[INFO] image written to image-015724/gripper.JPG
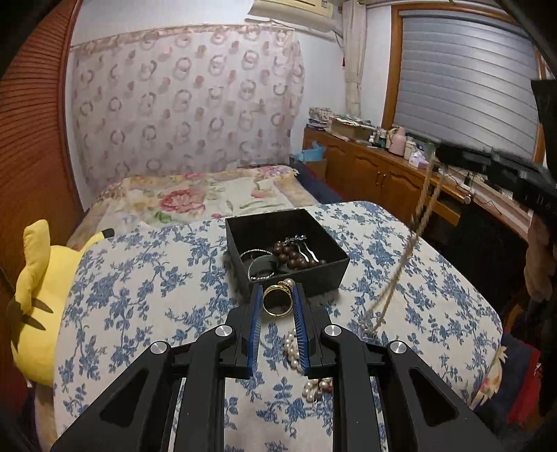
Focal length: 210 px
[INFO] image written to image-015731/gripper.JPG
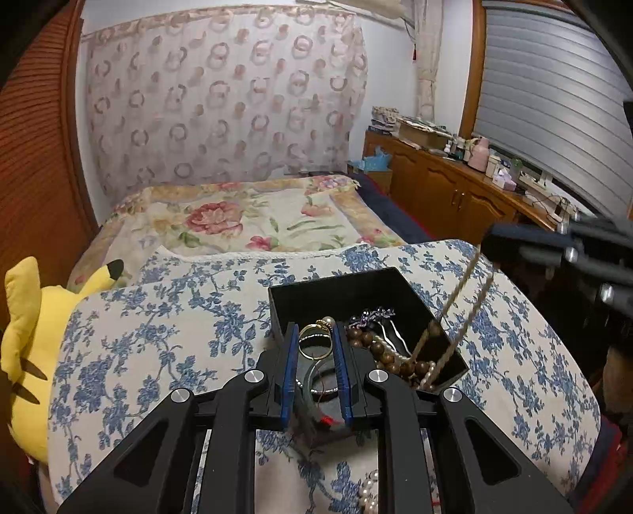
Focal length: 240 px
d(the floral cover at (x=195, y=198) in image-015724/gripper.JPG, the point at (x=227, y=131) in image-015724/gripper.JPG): 113.6 cm
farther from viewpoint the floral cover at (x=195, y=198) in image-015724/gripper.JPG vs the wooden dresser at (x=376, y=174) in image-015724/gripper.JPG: the wooden dresser
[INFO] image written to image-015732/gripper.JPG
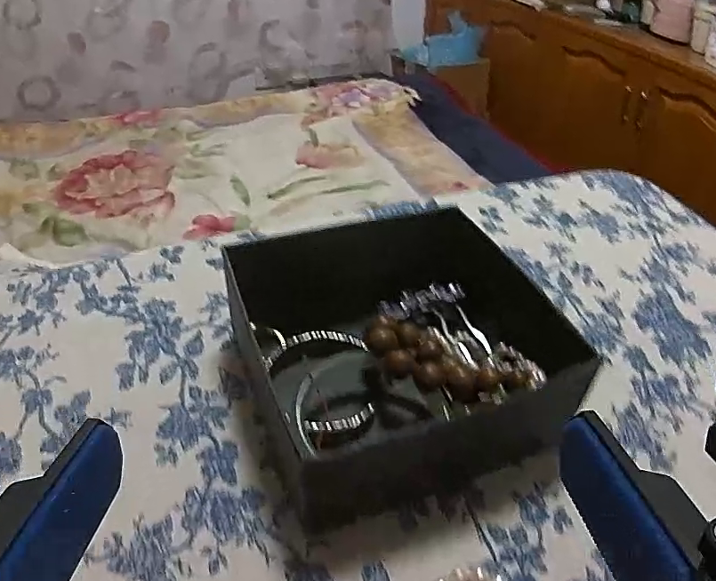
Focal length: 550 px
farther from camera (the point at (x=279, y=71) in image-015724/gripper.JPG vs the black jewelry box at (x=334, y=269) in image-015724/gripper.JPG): the point at (x=279, y=71) in image-015724/gripper.JPG
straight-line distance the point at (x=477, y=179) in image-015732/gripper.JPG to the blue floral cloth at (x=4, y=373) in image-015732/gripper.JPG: 93.3 cm
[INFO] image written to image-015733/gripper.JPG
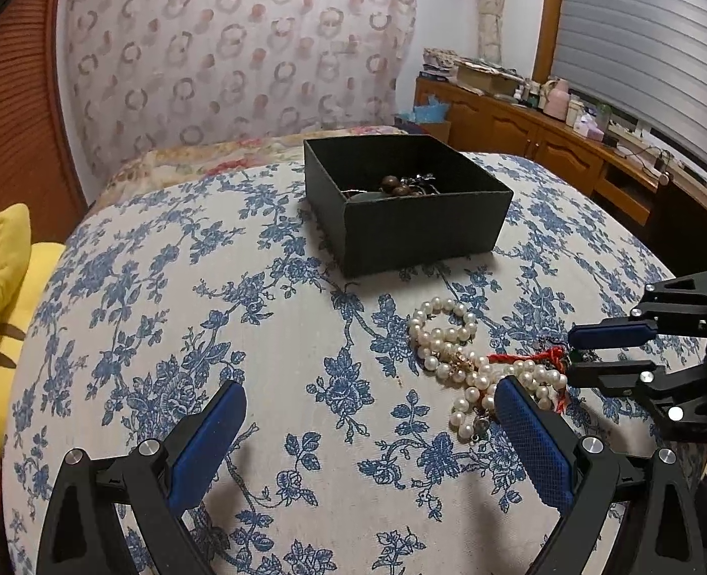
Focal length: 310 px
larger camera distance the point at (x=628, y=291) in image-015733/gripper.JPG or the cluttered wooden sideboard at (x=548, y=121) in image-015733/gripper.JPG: the cluttered wooden sideboard at (x=548, y=121) in image-015733/gripper.JPG
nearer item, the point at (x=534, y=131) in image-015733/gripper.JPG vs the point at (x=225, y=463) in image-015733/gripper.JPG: the point at (x=225, y=463) in image-015733/gripper.JPG
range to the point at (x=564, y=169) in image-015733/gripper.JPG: 110.4 cm
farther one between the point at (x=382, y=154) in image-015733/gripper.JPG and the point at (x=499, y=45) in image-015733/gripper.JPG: the point at (x=499, y=45) in image-015733/gripper.JPG
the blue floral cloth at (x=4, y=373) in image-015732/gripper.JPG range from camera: 25.2 cm
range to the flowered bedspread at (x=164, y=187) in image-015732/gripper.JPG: 98.6 cm
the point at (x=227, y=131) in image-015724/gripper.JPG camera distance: 185.7 cm
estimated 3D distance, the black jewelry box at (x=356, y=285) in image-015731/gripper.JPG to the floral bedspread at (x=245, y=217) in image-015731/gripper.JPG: 84.0 cm
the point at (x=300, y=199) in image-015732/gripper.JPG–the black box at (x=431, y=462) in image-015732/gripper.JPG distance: 81.7 cm
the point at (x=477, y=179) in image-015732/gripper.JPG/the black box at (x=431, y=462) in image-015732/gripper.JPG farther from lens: the point at (x=477, y=179) in image-015732/gripper.JPG
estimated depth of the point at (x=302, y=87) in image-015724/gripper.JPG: 183.4 cm
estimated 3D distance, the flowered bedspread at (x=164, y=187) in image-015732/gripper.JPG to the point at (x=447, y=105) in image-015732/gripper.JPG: 74.9 cm
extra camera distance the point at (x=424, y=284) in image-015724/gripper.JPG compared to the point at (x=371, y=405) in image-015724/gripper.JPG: 25.5 cm
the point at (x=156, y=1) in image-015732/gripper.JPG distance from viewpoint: 166.6 cm
